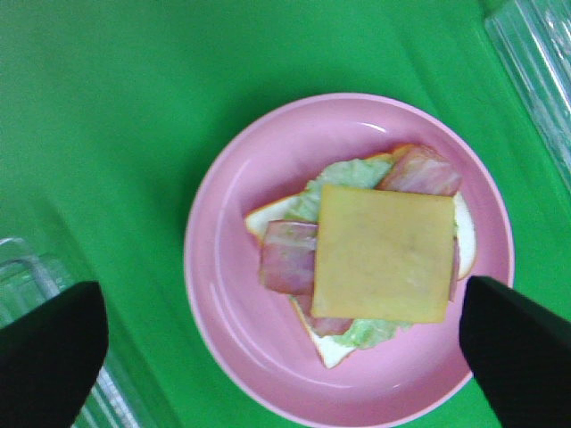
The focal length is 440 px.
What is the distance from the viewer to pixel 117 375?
28.4 cm

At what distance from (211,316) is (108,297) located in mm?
70

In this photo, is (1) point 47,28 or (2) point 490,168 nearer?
(1) point 47,28

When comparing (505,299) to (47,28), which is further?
(47,28)

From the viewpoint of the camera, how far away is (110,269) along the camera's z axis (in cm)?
28.3

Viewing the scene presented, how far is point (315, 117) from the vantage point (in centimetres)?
28.4

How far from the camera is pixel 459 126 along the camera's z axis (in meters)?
0.315

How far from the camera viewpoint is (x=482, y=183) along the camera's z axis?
0.938ft

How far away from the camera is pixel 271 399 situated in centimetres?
26.7

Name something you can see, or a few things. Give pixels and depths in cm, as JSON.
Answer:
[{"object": "yellow cheese square", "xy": [383, 252], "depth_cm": 27.2}]

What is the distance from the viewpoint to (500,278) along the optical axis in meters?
0.293

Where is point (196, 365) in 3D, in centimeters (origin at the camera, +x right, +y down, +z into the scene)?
(-5.7, 11.2, 29.1)

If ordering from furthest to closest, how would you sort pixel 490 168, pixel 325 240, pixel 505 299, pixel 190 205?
pixel 490 168 → pixel 190 205 → pixel 325 240 → pixel 505 299

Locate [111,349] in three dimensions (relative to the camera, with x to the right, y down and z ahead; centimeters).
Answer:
(-11.0, 9.9, 28.3)

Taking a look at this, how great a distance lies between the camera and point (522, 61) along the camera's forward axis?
12.63 inches

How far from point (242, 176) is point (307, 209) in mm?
48

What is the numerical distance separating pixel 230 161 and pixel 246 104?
0.046 m

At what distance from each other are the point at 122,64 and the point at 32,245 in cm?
12.6
